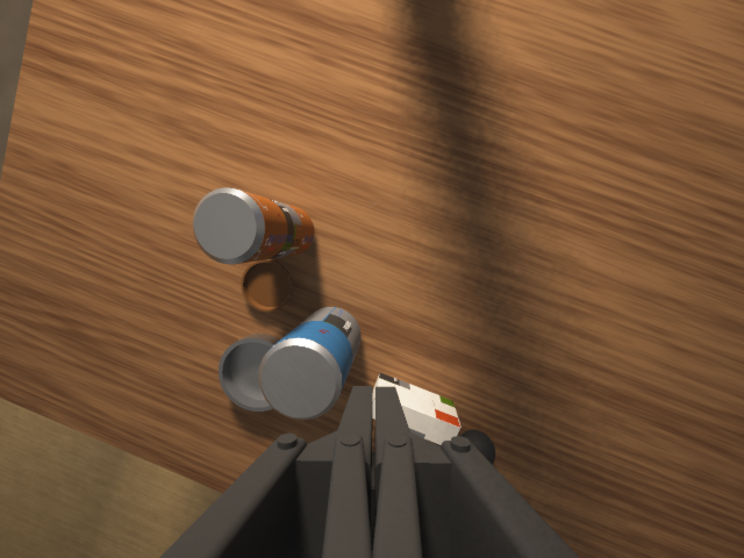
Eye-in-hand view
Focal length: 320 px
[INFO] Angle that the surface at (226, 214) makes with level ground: 0°
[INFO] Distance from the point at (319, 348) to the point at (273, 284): 5.8 in
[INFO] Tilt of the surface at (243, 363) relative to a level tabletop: 0°
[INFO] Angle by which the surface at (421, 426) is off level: 0°
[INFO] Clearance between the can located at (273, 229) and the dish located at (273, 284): 0.4 in
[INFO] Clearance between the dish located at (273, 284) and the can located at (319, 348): 1.1 in
